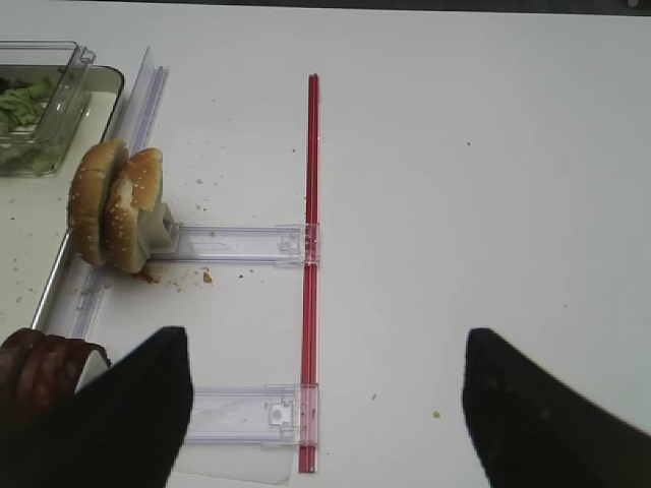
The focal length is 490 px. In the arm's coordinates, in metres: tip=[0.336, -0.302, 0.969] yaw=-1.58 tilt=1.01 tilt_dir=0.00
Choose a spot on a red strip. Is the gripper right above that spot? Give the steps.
Red strip: at (308, 366)
Going straight down, the gripper lands: below the picture
Offset right in the picture ≈ -0.013 m
Offset up in the picture ≈ 0.085 m
Picture right, in the arm's axes = (cos(yaw), sin(yaw)) = (cos(-1.58), sin(-1.58)) = (-0.009, -1.000)
Picture up, in the arm's axes = (-sin(yaw), cos(yaw)) = (1.000, -0.009)
Move = offset right * picture right + offset up * picture up = -0.013 * (-0.009, -1.000) + 0.085 * (1.000, -0.009) = (0.085, 0.012) m
New position = tip + move = (0.336, -0.302) + (0.085, 0.012) = (0.421, -0.290) m
Length of the move = sqrt(0.085^2 + 0.012^2) = 0.086 m
Lined up (within 0.02 m)? 0.086 >= 0.02, so no
